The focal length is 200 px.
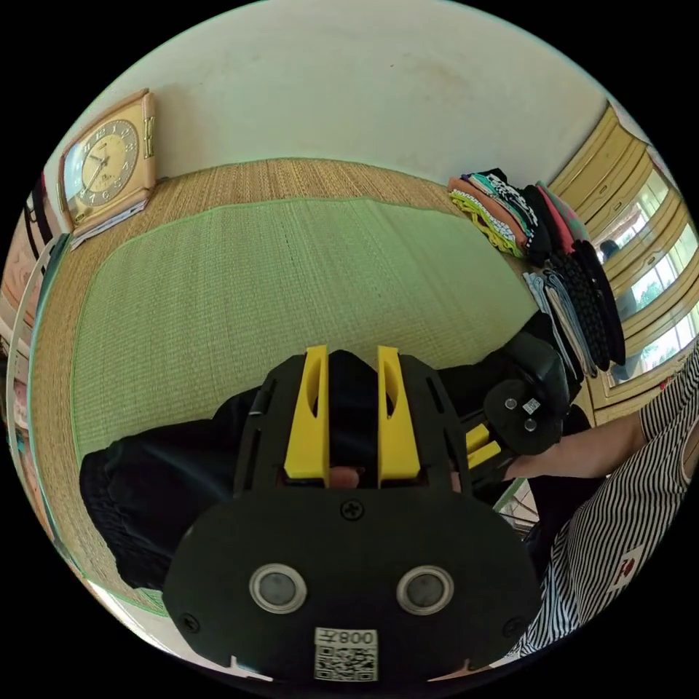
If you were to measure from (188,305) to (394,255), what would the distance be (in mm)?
431

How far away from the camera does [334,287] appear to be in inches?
14.14

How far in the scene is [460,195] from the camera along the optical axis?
701 millimetres

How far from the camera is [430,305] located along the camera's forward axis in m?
0.41

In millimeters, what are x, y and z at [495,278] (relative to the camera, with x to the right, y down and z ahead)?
(471, -260, 561)

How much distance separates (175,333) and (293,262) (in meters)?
0.24

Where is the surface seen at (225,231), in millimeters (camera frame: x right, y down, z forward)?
(-275, -266, 339)

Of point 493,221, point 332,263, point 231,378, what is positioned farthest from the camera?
point 493,221

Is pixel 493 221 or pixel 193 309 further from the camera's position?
pixel 493 221

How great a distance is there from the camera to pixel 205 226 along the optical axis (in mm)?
332

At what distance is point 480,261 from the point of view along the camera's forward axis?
1.858 ft

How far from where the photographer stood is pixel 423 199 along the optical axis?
63.1cm

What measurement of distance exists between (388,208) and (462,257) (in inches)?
10.55

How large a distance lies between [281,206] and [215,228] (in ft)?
0.55

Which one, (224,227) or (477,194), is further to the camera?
(477,194)

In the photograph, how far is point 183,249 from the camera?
0.30 m

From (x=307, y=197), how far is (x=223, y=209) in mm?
220

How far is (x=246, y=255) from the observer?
1.097 ft

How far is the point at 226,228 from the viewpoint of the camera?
34.3 centimetres

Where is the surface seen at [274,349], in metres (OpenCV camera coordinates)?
(-0.119, -0.011, 0.294)

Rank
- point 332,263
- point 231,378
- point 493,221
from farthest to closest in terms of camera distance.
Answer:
point 493,221 > point 332,263 > point 231,378

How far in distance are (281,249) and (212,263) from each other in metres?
0.14

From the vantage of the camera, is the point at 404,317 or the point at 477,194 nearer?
the point at 404,317
